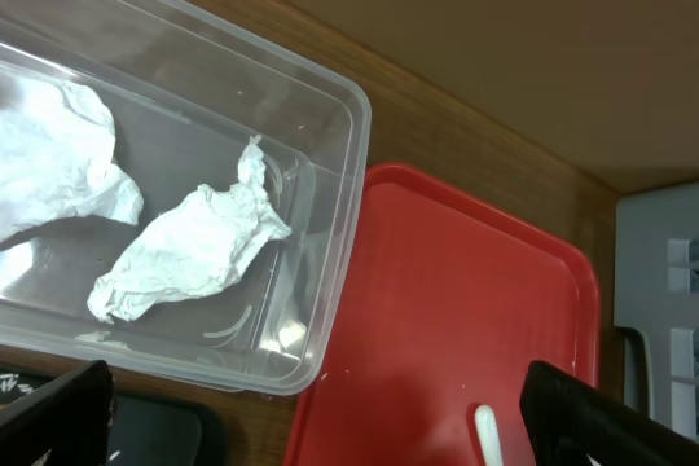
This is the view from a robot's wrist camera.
Is the red tray at (471, 295) found on the right side of the jaws from the camera's view? Answer yes or no. yes
how far forward along the gripper's pointing direction is the red tray at (471, 295) relative to the finger tips
Use cm. 25.2
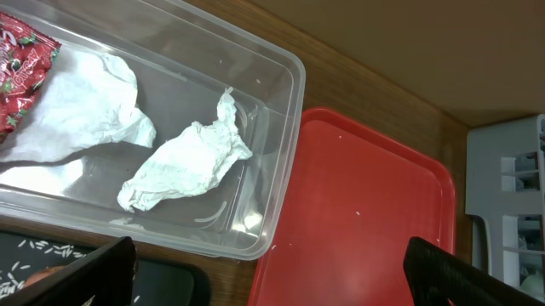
Is the red tray at (371, 195) found on the right side of the jaws from the camera's view? Answer yes or no. yes
how far forward along the gripper's pointing direction is the red tray at (371, 195) relative to the finger tips
Use cm. 25.1
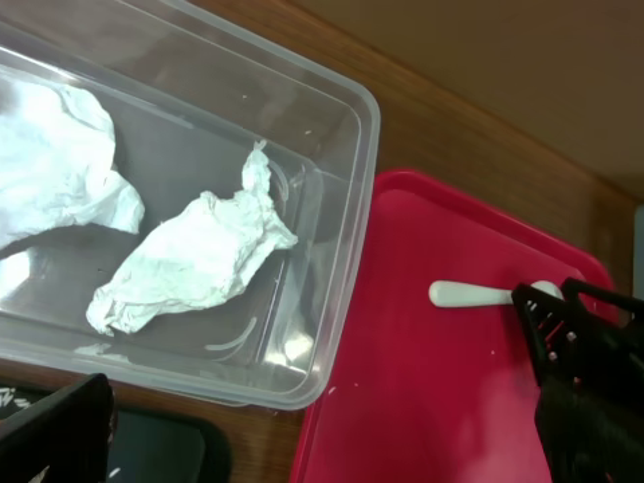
Is the red tray at (419, 417) found on the right side of the jaws from the camera's view? Answer yes or no. yes
how far forward along the gripper's pointing direction is the red tray at (419, 417) relative to the finger tips
Use cm. 17.5
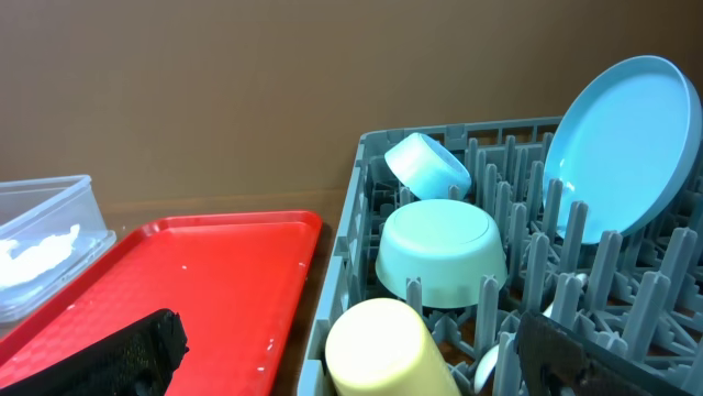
Is the pale blue bowl at (621, 157) found on the right side of the jaws from the camera's view? Answer yes or no. yes
how far forward along the gripper's pointing direction is the pale blue bowl at (621, 157) relative to the finger tips
Use cm. 26.3
